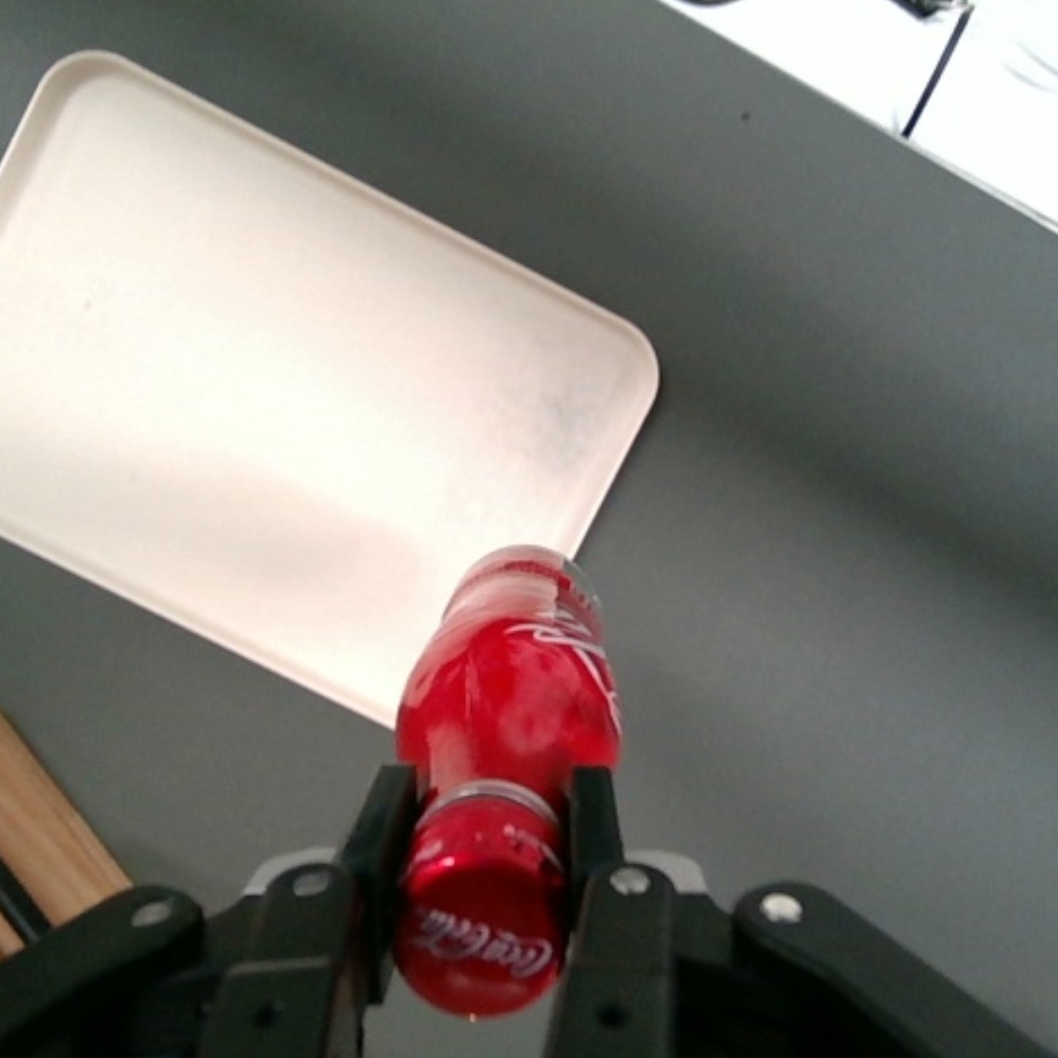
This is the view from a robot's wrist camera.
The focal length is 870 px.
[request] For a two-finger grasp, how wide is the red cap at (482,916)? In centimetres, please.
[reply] Maybe 2 centimetres.
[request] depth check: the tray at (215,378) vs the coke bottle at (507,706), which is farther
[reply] The tray is the farther one.
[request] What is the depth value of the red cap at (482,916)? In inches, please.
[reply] Approximately 5 inches.
